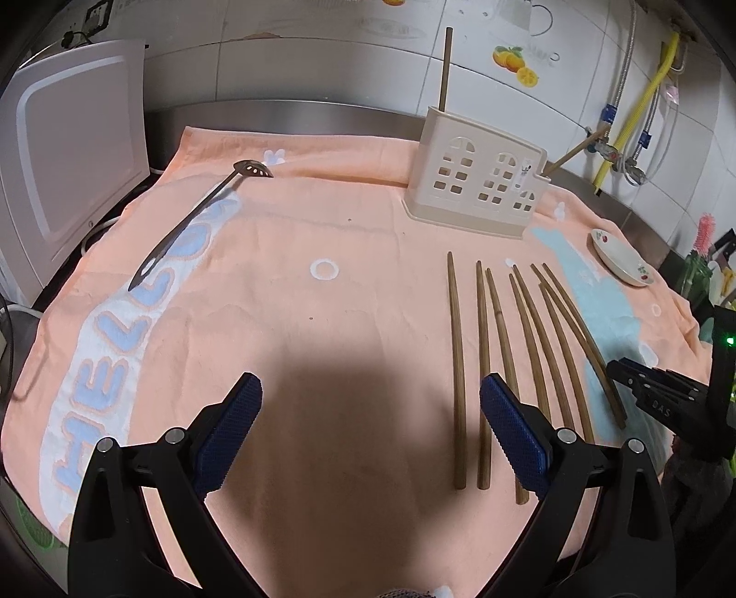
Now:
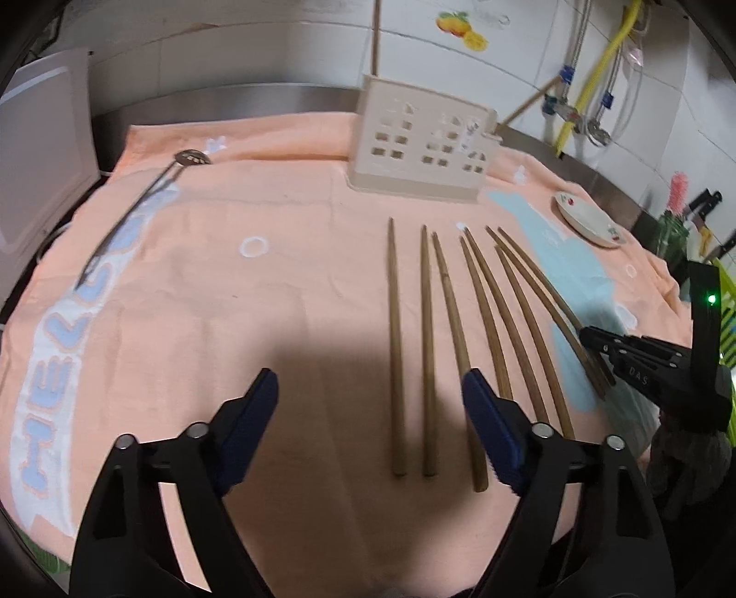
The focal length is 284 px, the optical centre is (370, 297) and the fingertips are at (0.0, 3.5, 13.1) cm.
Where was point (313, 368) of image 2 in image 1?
[388, 394]
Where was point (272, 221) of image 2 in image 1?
[340, 246]
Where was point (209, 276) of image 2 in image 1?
[282, 296]
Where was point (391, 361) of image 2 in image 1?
[455, 392]
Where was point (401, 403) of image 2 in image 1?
[462, 429]
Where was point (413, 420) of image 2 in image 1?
[472, 443]
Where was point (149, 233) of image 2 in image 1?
[215, 244]
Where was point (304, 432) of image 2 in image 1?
[381, 452]
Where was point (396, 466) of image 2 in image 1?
[457, 481]
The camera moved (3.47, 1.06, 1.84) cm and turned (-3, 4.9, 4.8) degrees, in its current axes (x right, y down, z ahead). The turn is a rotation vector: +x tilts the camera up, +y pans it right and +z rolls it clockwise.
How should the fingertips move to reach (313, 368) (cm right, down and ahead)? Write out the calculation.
In image 1: (388, 394)
Lens distortion: small
Without the rotation = (388, 394) rotated by (3, -4.9, -4.8) degrees = (371, 377)
Disparity in x = 371 - 313 = 58 px
Pixels from centre = 371 - 370 = 1 px
Depth = (focal length · move right - pixels from centre · move ahead) / disparity = (284 · 3.47 - 1 · 1.84) / 58 = (985.48 - 1.84) / 58 = 983.64 / 58 = 17.0 cm
Right of the camera ≈ -3.6 cm
Down from the camera ≈ 4.4 cm
Offset = (right, down, depth) - fingertips = (-3.6, 4.4, 17.0) - (0.0, 3.5, 13.1) = (-3.6, 0.9, 3.9) cm
Is that point where the fingertips would close? no
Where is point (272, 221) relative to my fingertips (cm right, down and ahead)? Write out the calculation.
In image 1: (340, 246)
Lens distortion: too large to triangulate
Depth ≈ 24.8 cm
Right of the camera ≈ -9.2 cm
Down from the camera ≈ -7.0 cm
Offset = (right, down, depth) - fingertips = (-9.2, -7.0, 24.8) - (0.0, 3.5, 13.1) = (-9.2, -10.5, 11.7) cm
Is that point where the fingertips would close? no
